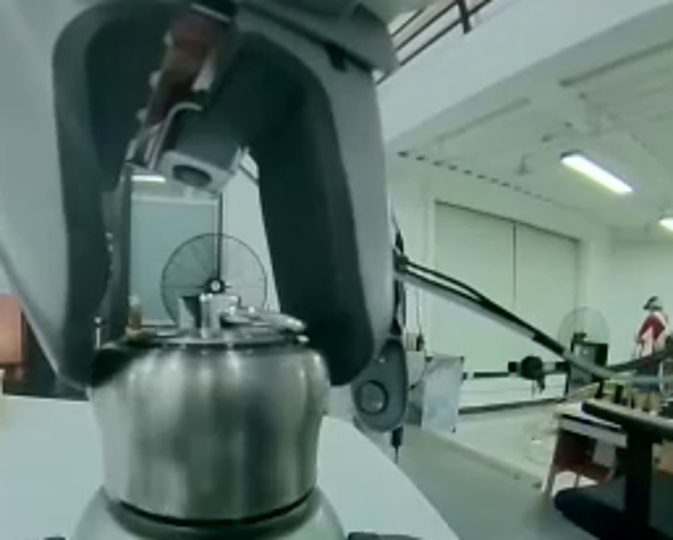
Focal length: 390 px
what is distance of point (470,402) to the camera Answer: around 15.0 feet
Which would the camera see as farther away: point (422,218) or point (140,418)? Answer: point (422,218)
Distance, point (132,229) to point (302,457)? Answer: around 12.0 feet
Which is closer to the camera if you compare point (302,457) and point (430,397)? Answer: point (302,457)
